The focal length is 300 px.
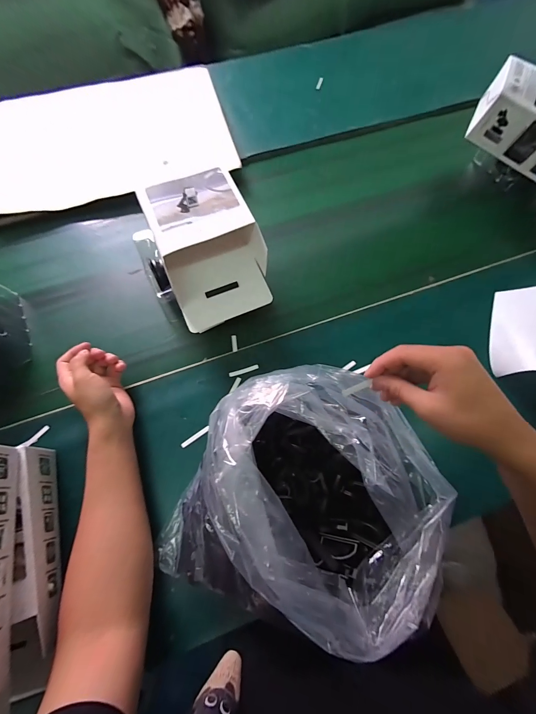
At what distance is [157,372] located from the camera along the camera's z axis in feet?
1.52

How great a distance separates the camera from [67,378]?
39.6 cm

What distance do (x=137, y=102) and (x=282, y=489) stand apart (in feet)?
2.95

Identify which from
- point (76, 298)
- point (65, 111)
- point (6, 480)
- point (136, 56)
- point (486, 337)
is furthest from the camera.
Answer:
point (136, 56)

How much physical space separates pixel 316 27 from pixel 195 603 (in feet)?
6.18

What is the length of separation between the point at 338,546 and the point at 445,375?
0.775 ft

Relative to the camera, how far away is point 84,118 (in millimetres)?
718

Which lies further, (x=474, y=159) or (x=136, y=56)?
(x=136, y=56)

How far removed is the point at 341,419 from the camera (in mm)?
345

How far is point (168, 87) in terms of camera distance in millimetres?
714

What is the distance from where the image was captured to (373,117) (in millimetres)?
680

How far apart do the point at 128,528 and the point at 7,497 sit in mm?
127

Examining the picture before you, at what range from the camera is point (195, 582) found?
335mm

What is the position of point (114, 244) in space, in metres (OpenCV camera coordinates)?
(-0.288, -0.208, 0.570)

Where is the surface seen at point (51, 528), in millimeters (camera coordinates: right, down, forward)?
(-261, 208, 353)

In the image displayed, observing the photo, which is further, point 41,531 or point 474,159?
point 474,159

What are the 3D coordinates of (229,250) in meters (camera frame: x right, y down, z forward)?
(-0.054, -0.149, 0.427)

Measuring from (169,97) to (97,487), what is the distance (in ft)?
2.74

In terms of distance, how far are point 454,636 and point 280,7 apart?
6.937 feet

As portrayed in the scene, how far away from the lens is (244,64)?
0.72 meters

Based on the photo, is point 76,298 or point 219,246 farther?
point 76,298

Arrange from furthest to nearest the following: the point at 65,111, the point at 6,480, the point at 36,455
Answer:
the point at 65,111
the point at 36,455
the point at 6,480

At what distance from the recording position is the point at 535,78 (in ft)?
1.64
